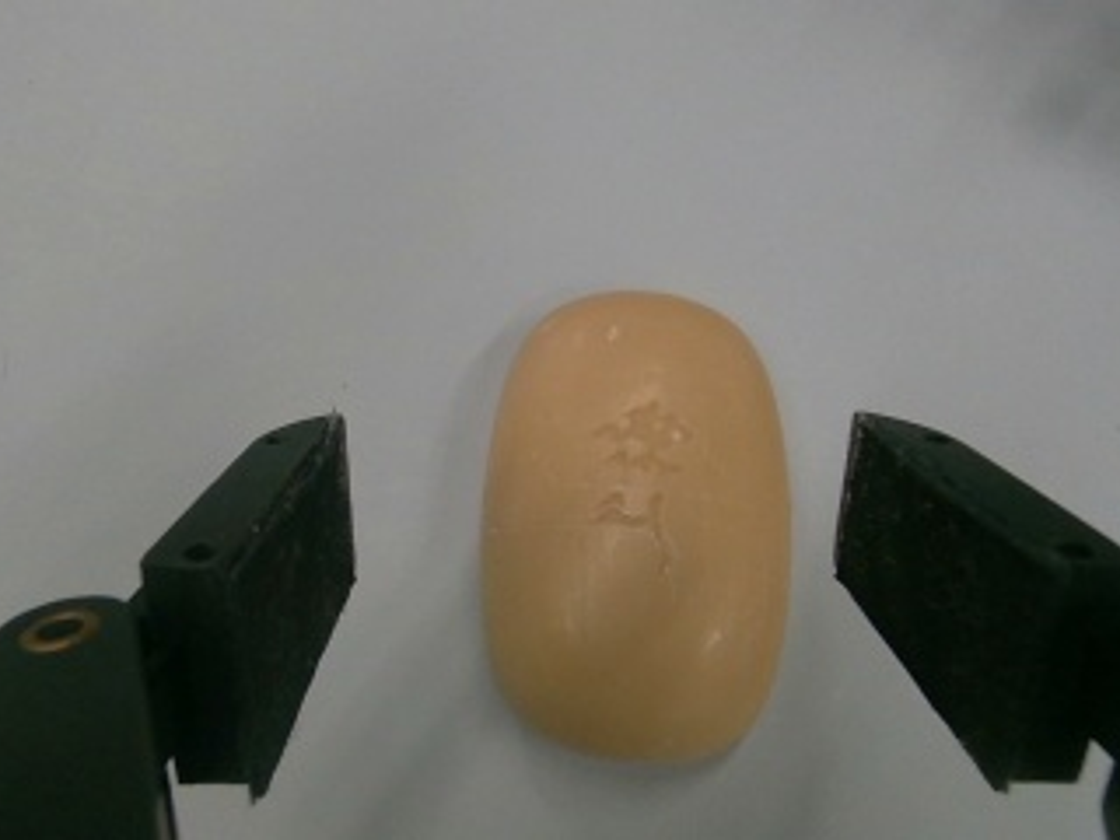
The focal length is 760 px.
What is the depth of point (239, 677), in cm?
6.8
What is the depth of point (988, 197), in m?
0.189
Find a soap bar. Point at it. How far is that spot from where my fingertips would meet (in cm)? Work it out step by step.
Where the fingertips would meet: pixel (583, 470), depth: about 11.4 cm
Soap bar: pixel (635, 526), depth: about 13.3 cm
Ahead = object depth - fingertip depth = 13.3 - 11.4 = 1.9 cm
Right of the fingertips: about 1.1 cm
Down from the fingertips: about 1.1 cm
Distance = sqrt(ahead^2 + right^2 + down^2) = sqrt(1.9^2 + 1.1^2 + 1.1^2) = 2.5 cm
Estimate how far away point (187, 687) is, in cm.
6.8
